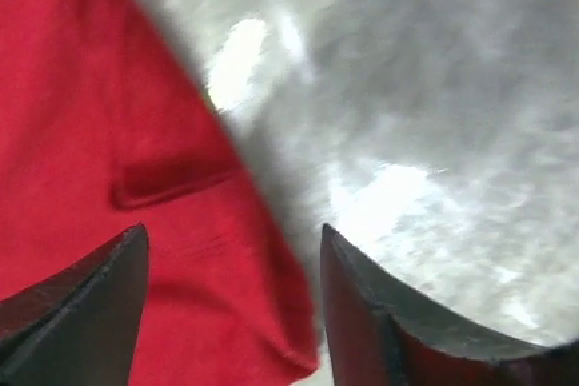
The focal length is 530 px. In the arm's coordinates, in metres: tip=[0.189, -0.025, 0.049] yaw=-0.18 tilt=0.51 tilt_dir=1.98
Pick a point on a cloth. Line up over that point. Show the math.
Cloth: at (7, 118)
Going straight down, the gripper lands at: (273, 175)
Error right in the picture ≈ -0.110 m
Error up in the picture ≈ 0.012 m
Picture right, in the arm's axes = (cos(yaw), sin(yaw)) = (cos(-0.18), sin(-0.18)) = (0.984, -0.179)
Picture up, in the arm's axes = (-sin(yaw), cos(yaw)) = (0.179, 0.984)
Move = error right · picture right + error up · picture up = -0.110 · (0.984, -0.179) + 0.012 · (0.179, 0.984) = (-0.106, 0.031) m
New position = tip + move = (0.189, -0.025) + (-0.106, 0.031) = (0.083, 0.006) m
Distance to move = √((-0.106)² + 0.031²) = 0.110 m
Lined up already (within 0.02 m)? 0.110 ≥ 0.02, so no
